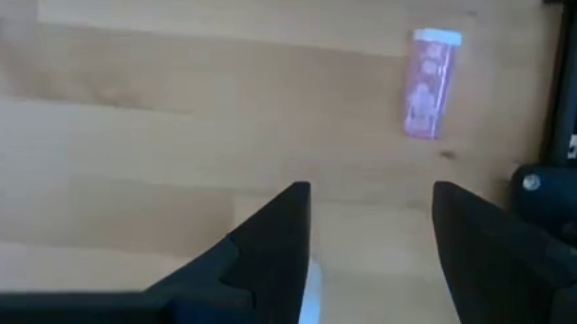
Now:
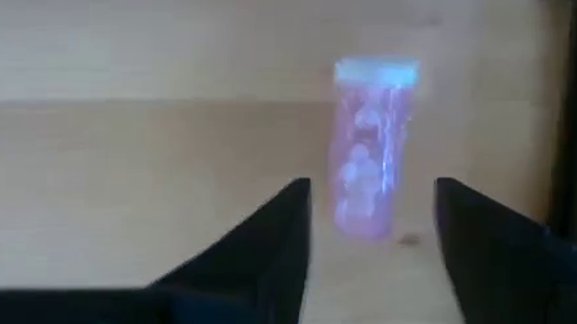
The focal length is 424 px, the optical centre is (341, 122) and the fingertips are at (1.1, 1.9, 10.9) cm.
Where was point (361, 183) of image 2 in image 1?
[422, 108]
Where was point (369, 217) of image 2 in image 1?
[425, 129]
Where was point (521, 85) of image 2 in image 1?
[526, 59]
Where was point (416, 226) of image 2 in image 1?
[454, 145]
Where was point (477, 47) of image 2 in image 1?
[500, 33]
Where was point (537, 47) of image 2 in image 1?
[538, 36]
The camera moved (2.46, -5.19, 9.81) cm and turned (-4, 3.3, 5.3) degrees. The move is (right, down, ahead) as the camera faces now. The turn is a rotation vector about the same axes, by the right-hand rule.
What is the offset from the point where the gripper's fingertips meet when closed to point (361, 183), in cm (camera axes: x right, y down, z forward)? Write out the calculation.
Match in image 1: (422, 108)
Lens distortion: small
With the camera's turn undone = (422, 108) rotated by (4, -3.3, -5.3) degrees = (394, 72)
Disparity in y = 72 - 183 = -111 px
Pixels from centre = 72 - 122 = -50 px
Depth = (focal length * move down - pixels from centre * move ahead) / disparity = (424 * (-5.19) - (-50) * 9.81) / (-111) = (-2200.56 - (-490.5)) / (-111) = -1710.06 / (-111) = 15.4 cm
Right of the camera = (x - centre x) * depth / focal length = (361 - 341) * 15.4 / 424 = 0.7 cm
Down from the camera = (y - centre y) * depth / focal length = (183 - 122) * 15.4 / 424 = 2.2 cm
Offset = (right, down, depth) - fingertips = (0.7, 2.2, 15.4) - (1.1, 1.9, 10.9) = (-0.4, 0.3, 4.5) cm
Is that point where the fingertips would close? no
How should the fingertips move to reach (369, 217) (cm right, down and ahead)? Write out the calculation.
Match in image 1: (425, 129)
Lens distortion: small
With the camera's turn undone = (425, 129) rotated by (4, -3.3, -5.3) degrees = (399, 93)
Disparity in y = 93 - 217 = -124 px
Pixels from centre = 93 - 122 = -29 px
Depth = (focal length * move down - pixels from centre * move ahead) / disparity = (424 * (-5.19) - (-29) * 9.81) / (-124) = (-2200.56 - (-284.49)) / (-124) = -1916.07 / (-124) = 15.5 cm
Right of the camera = (x - centre x) * depth / focal length = (369 - 341) * 15.5 / 424 = 1.0 cm
Down from the camera = (y - centre y) * depth / focal length = (217 - 122) * 15.5 / 424 = 3.5 cm
Offset = (right, down, depth) - fingertips = (1.0, 3.5, 15.5) - (1.1, 1.9, 10.9) = (-0.1, 1.6, 4.6) cm
Is that point where the fingertips would close? no
